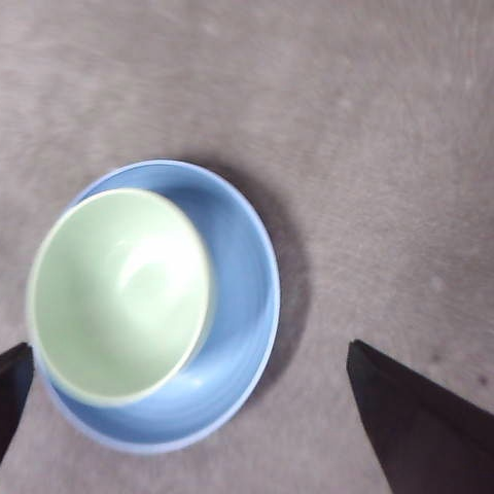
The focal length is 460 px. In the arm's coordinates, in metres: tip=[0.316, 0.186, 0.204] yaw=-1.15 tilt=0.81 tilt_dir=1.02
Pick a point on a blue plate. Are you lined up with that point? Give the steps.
Blue plate: pixel (199, 400)
Where the gripper would land if it went straight down: (346, 368)
Offset right in the picture ~ -0.093 m
Offset up in the picture ~ -0.021 m
Picture right, in the arm's axes = (cos(yaw), sin(yaw)) = (cos(-1.15), sin(-1.15)) = (0.408, -0.913)
Picture up, in the arm's axes = (-sin(yaw), cos(yaw)) = (0.913, 0.408)
Move = offset right * picture right + offset up * picture up = -0.093 * (0.408, -0.913) + (-0.021) * (0.913, 0.408) = (-0.057, 0.076) m
Target = tip + move = (0.316, 0.186) + (-0.057, 0.076) = (0.259, 0.262) m
Length of the move = sqrt((-0.057)**2 + 0.076**2) = 0.095 m
Lined up (within 0.02 m)? 0.095 >= 0.02, so no
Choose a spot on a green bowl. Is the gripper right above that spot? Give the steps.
Green bowl: pixel (118, 290)
Where the gripper would land if it went straight down: (346, 368)
Offset right in the picture ~ -0.154 m
Offset up in the picture ~ 0.054 m
Picture right, in the arm's axes = (cos(yaw), sin(yaw)) = (cos(-1.15), sin(-1.15)) = (0.408, -0.913)
Picture up, in the arm's axes = (-sin(yaw), cos(yaw)) = (0.913, 0.408)
Move = offset right * picture right + offset up * picture up = -0.154 * (0.408, -0.913) + 0.054 * (0.913, 0.408) = (-0.014, 0.163) m
Target = tip + move = (0.316, 0.186) + (-0.014, 0.163) = (0.302, 0.349) m
Length of the move = sqrt((-0.014)**2 + 0.163**2) = 0.164 m
Lined up (within 0.02 m)? 0.164 >= 0.02, so no
